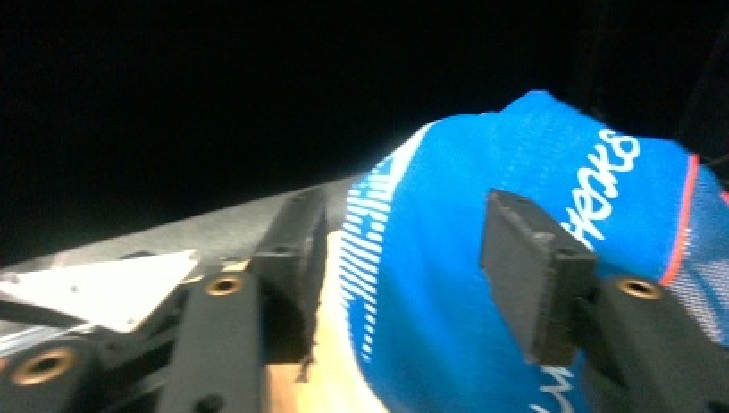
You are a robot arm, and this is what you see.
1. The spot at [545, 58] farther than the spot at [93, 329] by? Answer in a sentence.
It's 100.6 cm deeper.
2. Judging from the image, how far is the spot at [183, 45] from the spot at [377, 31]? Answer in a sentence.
That's roughly 48.5 cm.
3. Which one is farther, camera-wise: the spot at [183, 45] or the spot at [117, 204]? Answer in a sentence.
The spot at [117, 204] lies farther out.
